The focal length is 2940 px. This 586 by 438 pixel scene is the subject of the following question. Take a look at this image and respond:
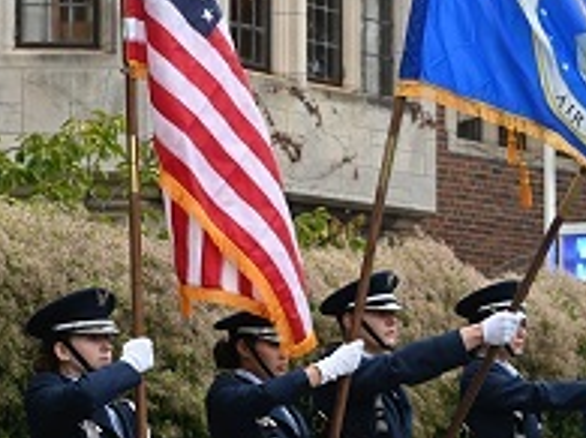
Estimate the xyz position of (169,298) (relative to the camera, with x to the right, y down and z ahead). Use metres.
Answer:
(-0.53, 0.35, 12.79)

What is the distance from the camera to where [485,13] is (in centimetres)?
1097

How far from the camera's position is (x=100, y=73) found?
18.1m

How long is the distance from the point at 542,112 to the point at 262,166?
1.23 meters

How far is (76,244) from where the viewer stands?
12320 millimetres

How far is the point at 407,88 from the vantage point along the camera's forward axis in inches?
424

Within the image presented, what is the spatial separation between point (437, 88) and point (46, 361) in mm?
1751

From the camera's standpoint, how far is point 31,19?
60.9ft

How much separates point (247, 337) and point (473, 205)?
1194 cm

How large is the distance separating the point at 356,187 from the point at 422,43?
9002mm

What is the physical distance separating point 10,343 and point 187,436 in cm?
145

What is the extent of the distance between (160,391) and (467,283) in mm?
2606

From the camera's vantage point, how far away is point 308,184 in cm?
1938

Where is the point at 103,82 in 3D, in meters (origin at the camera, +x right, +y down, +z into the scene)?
(-1.16, -0.84, 18.13)

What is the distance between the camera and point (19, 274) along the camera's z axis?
11.9 metres

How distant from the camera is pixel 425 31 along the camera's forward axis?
10.9 meters

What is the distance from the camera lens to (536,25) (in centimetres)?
1094

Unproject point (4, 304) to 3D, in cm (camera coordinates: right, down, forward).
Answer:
(-115, 34, 1184)
